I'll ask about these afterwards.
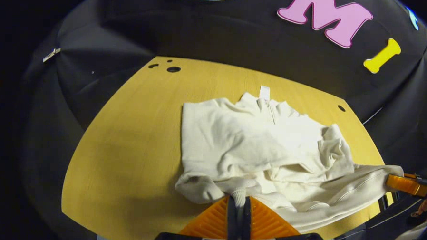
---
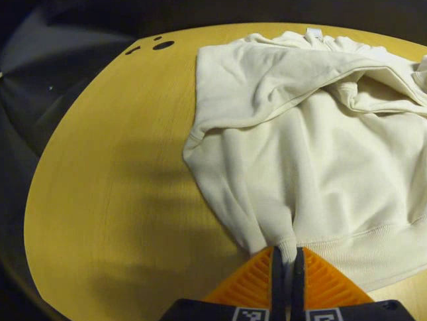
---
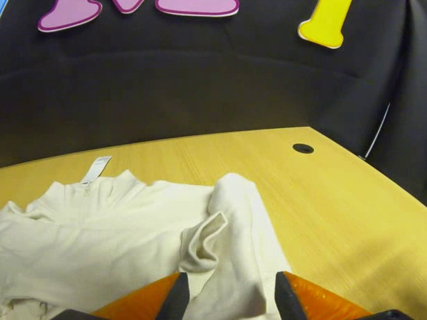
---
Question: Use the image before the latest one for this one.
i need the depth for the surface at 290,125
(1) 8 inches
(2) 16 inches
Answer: (1) 8 inches

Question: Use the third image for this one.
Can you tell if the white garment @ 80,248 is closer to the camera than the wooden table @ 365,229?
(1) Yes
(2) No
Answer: (1) Yes

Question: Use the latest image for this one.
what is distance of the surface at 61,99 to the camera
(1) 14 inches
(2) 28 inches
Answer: (1) 14 inches

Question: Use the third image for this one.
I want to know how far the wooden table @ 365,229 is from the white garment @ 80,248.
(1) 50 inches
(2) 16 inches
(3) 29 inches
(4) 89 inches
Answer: (2) 16 inches

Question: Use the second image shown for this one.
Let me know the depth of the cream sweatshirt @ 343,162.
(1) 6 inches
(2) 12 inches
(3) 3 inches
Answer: (1) 6 inches

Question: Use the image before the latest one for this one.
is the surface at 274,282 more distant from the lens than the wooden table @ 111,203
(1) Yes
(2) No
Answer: (2) No

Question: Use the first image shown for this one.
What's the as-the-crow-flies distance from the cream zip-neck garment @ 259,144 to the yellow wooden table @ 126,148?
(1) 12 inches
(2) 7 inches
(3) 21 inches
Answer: (1) 12 inches

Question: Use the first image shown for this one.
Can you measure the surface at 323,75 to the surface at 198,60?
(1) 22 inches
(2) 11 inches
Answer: (1) 22 inches

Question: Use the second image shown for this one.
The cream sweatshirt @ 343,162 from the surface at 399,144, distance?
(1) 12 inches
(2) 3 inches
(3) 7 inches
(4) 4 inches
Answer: (2) 3 inches

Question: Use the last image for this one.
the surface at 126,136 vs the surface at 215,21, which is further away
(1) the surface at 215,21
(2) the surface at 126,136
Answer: (2) the surface at 126,136

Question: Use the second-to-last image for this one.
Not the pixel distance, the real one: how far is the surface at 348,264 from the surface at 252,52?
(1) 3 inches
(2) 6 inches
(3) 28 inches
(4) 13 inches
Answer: (4) 13 inches

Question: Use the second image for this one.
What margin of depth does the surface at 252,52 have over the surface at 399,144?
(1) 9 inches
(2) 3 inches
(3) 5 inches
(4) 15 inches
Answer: (3) 5 inches

